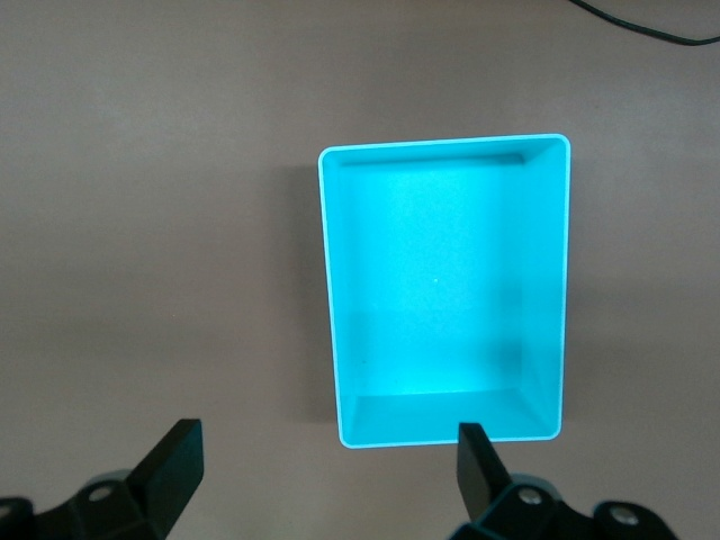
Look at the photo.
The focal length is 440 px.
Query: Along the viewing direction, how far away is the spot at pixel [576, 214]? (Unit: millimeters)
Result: About 527 millimeters.
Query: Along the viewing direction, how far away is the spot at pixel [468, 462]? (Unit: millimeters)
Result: About 132 millimeters.
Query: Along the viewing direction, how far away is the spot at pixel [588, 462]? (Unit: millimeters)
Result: About 586 millimeters.
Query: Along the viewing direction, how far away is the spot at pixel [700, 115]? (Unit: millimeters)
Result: About 503 millimeters.
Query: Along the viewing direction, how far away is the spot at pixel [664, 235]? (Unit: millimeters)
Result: About 529 millimeters.
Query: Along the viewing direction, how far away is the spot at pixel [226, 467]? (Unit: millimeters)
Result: About 598 millimeters.
